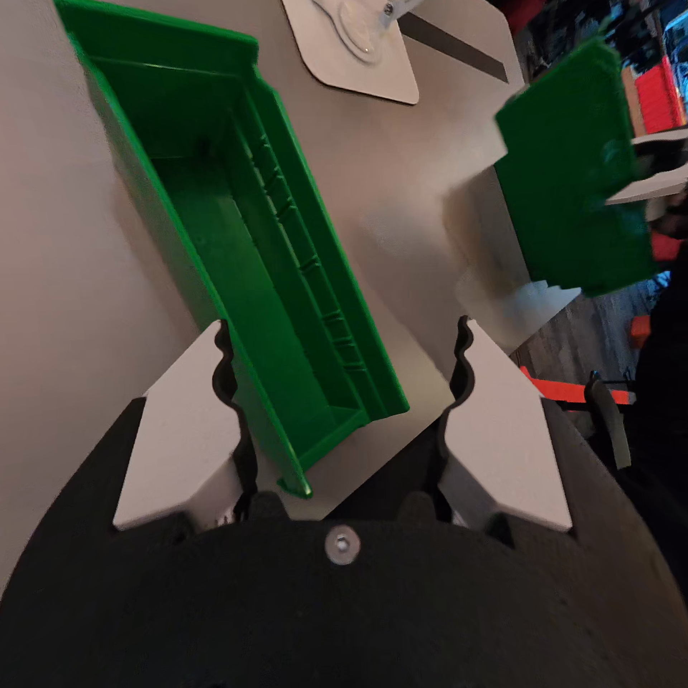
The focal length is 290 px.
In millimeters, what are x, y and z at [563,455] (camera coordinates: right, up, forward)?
(52, -26, 68)

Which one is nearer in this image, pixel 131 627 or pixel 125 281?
pixel 131 627

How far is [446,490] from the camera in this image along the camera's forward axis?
7.1 cm

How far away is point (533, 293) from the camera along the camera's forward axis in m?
0.636

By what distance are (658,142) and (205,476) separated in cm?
56.3

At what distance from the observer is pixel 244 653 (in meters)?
0.038

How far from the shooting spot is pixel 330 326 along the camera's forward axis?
0.816ft

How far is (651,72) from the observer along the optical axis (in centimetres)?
129.2

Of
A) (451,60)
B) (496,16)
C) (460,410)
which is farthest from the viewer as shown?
(496,16)

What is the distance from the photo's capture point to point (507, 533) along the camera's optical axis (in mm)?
54

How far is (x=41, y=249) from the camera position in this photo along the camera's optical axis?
19.3cm

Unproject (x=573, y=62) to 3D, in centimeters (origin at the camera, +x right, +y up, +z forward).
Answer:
(22.2, 27.3, 27.9)

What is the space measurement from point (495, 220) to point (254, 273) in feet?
1.715

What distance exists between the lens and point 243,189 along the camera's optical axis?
0.837 ft

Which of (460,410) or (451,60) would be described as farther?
(451,60)

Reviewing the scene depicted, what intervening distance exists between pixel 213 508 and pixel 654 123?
7.198 feet

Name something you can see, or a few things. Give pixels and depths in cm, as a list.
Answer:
- table (44, 260): 19.3 cm
- open bin (238, 223): 27.0 cm

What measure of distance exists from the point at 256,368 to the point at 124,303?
0.360ft
